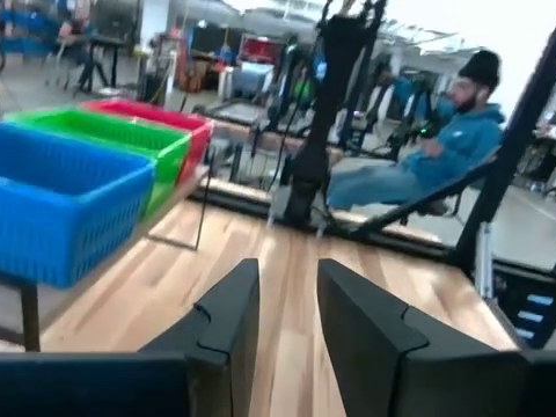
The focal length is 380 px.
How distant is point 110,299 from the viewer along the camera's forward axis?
466 mm

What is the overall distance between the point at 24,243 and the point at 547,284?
38.13 inches

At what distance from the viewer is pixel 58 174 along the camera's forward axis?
31.5 centimetres

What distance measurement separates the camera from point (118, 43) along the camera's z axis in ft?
13.517

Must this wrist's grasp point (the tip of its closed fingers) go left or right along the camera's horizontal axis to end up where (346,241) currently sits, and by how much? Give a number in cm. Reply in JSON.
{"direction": "right", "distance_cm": 14.2}

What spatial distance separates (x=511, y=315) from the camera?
33.17 inches

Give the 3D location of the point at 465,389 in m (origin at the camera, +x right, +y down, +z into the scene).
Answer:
(0.022, 0.022, 0.046)

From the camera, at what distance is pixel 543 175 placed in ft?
12.645

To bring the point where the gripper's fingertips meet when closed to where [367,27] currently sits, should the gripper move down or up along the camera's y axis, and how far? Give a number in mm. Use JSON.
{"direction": "up", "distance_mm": 336}

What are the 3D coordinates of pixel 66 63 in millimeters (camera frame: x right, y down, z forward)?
(-2451, -1684, 4208)

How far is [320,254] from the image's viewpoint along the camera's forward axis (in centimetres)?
73.0

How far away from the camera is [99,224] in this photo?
250 millimetres

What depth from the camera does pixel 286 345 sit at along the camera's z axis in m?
0.467

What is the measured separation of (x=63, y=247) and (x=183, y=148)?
20.5cm

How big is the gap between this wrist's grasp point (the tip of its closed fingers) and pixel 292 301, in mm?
466

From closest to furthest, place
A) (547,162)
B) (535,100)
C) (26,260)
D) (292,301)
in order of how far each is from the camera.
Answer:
(26,260) → (292,301) → (535,100) → (547,162)

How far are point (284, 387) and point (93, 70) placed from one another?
472.6 centimetres

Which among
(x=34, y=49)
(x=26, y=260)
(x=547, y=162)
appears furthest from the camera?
(x=34, y=49)

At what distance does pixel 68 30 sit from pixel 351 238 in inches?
182.41

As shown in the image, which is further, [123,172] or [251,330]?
[123,172]

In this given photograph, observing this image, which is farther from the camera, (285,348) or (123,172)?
(285,348)

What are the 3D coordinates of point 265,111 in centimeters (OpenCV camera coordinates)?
(-7.1, -54.2, 211.0)

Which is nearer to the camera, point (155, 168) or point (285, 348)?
point (155, 168)

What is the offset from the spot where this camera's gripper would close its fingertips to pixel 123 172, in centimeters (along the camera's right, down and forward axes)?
(-13.5, -5.1, 20.0)

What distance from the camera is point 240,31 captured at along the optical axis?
3728mm

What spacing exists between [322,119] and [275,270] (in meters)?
0.305

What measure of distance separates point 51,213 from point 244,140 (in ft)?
5.963
